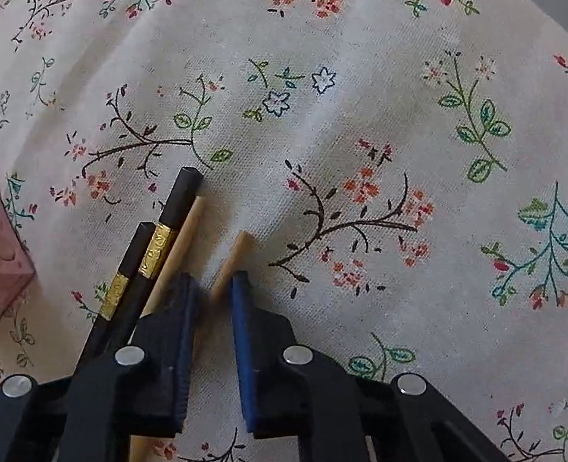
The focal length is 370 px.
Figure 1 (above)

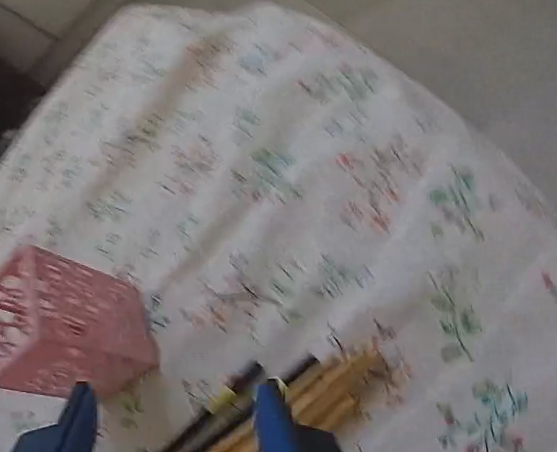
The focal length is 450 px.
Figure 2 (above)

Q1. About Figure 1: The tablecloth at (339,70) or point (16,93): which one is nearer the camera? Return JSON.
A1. {"value": "tablecloth at (339,70)"}

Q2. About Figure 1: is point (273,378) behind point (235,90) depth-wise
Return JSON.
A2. {"value": false}

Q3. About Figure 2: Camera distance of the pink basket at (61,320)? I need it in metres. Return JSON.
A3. {"value_m": 0.224}

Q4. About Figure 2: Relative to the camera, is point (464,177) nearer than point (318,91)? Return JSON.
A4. {"value": true}

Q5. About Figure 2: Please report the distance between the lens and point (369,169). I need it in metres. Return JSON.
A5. {"value_m": 0.259}

